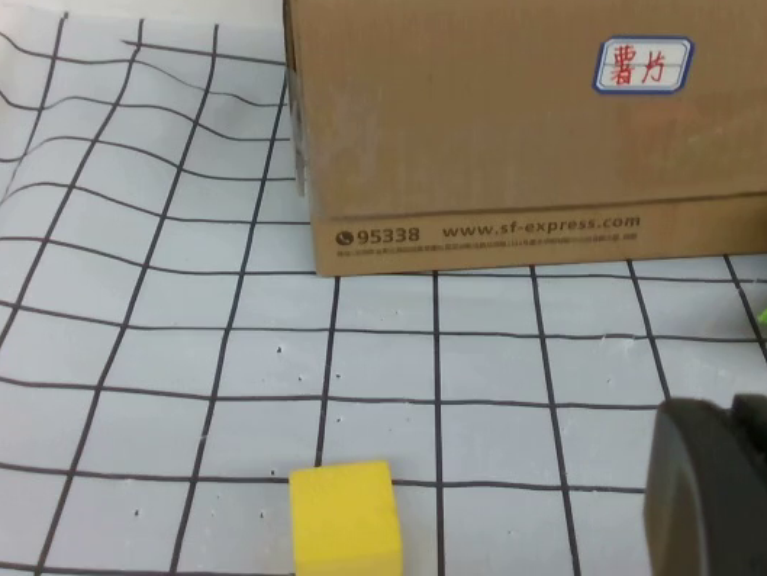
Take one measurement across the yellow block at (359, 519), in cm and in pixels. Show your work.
Physical size ≈ 3.6 cm
Opposite edges: (290, 523), (399, 517)
Size in the image = √((399 − 290)² + (523 − 517)²) = 109 px
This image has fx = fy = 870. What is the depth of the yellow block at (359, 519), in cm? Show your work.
Depth = focal length × physical size / size in the image = 870 × 3.6 / 109 = 28.7 cm
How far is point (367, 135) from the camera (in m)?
0.38
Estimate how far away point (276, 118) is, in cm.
54.5
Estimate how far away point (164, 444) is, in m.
0.36
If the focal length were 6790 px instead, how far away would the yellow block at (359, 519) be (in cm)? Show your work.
Depth = focal length × physical size / size in the image = 6790 × 3.6 / 109 = 224.3 cm
